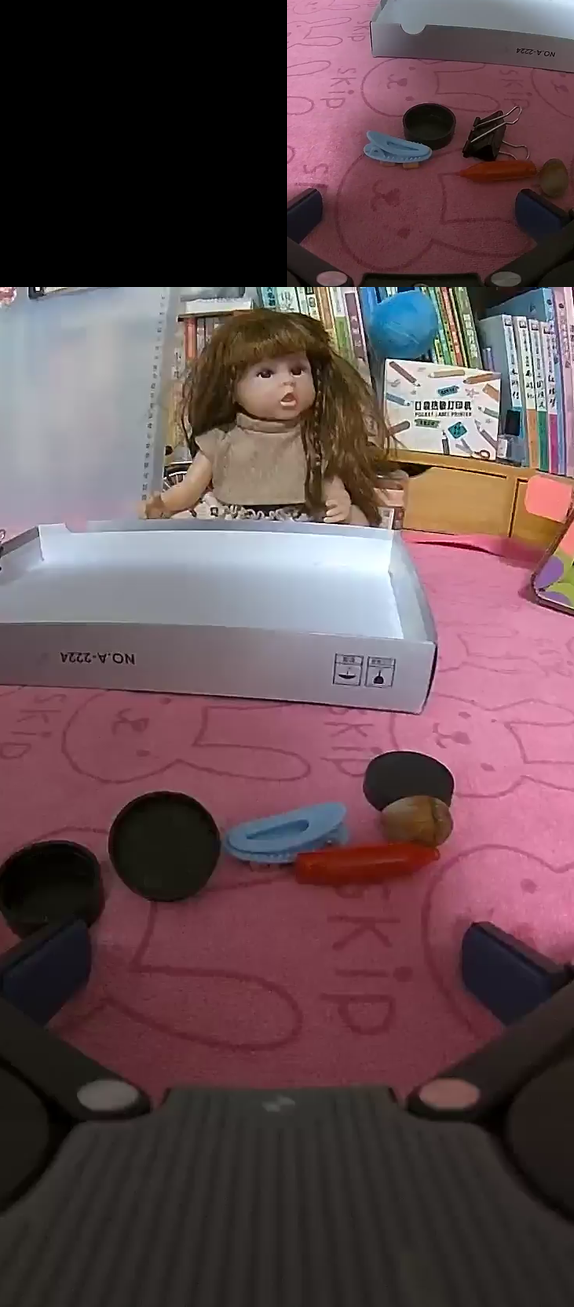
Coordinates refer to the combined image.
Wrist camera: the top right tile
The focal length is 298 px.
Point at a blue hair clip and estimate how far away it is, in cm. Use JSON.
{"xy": [396, 150], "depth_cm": 17.2}
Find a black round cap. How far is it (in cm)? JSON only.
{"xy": [429, 125], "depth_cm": 19.3}
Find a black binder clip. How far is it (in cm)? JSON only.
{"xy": [487, 134], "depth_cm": 17.9}
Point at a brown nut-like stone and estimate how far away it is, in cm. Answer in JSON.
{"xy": [555, 176], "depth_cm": 15.3}
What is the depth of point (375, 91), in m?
0.231
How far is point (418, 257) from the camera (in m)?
0.135
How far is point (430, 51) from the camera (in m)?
0.258
